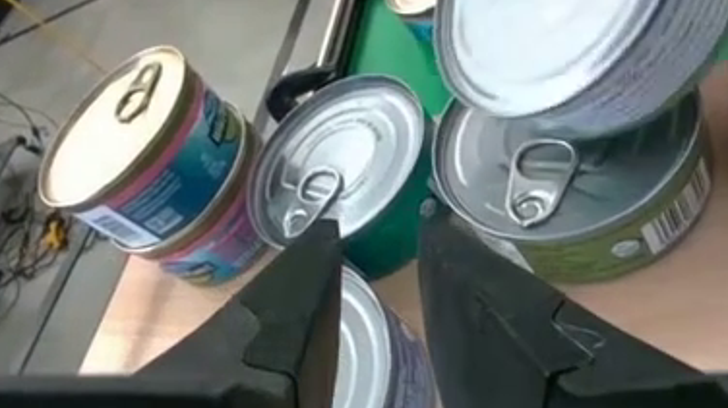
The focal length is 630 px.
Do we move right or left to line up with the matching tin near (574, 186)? My answer: right.
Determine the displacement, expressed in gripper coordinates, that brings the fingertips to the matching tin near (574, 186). Move 64 mm right, 23 mm down and 74 mm forward.
